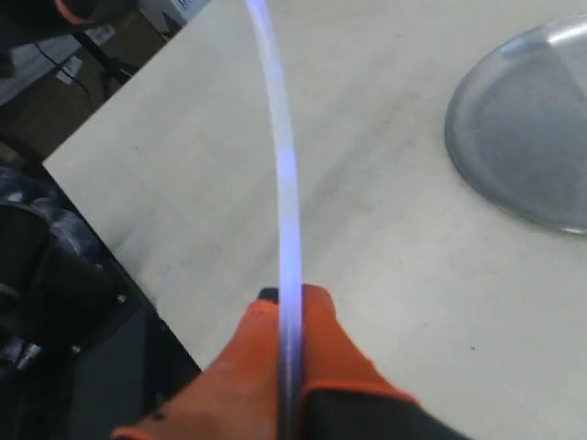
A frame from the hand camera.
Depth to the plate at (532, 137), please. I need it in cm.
The camera is 42.3 centimetres from the plate at (532, 137).

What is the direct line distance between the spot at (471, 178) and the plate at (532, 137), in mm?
Roughly 68 millimetres.

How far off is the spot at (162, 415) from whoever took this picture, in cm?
The camera is 6.4 centimetres from the spot at (162, 415).

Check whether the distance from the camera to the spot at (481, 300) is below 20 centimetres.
No.

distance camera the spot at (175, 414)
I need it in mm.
The spot at (175, 414) sits about 64 millimetres away.

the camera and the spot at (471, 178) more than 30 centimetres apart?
Yes.

